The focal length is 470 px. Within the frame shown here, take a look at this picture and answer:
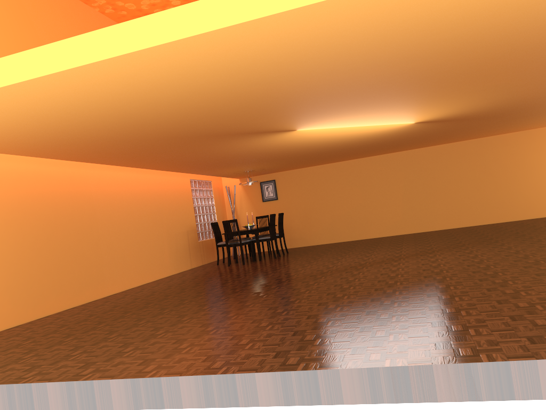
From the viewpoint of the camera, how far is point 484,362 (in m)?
2.04

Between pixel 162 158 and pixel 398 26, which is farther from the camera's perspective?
pixel 162 158

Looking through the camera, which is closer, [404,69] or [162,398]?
[162,398]

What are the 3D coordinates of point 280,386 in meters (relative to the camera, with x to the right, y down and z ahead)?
(0.03, 0.88, 2.30)

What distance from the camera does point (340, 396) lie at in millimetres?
2217

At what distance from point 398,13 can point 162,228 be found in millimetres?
6293

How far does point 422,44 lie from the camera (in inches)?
120

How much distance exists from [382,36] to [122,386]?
97.2 inches

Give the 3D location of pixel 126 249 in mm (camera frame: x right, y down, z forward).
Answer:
(-2162, 650, 6984)

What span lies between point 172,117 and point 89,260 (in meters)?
2.98

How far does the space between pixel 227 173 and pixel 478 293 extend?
6.52 metres

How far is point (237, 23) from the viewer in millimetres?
2331

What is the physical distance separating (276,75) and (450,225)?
24.2ft

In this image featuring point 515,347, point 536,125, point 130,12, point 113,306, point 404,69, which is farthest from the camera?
point 536,125

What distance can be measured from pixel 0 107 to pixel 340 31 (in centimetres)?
225

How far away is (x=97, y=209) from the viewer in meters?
6.46

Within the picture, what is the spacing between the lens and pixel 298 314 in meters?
3.55

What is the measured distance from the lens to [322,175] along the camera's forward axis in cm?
1029

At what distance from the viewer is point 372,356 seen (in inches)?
91.5

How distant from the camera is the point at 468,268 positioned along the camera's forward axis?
14.8ft

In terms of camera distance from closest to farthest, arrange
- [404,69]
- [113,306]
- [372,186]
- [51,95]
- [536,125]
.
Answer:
[51,95] < [404,69] < [113,306] < [536,125] < [372,186]

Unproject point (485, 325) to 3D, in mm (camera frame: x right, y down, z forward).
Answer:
(1160, 656, 2580)

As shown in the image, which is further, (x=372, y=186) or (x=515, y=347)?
(x=372, y=186)
